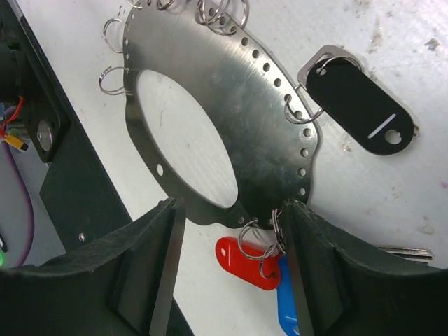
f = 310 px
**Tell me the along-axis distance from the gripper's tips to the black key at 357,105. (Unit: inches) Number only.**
0.6

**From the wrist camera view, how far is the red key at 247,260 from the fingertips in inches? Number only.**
1.6

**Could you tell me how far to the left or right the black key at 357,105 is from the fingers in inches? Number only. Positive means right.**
+2.0

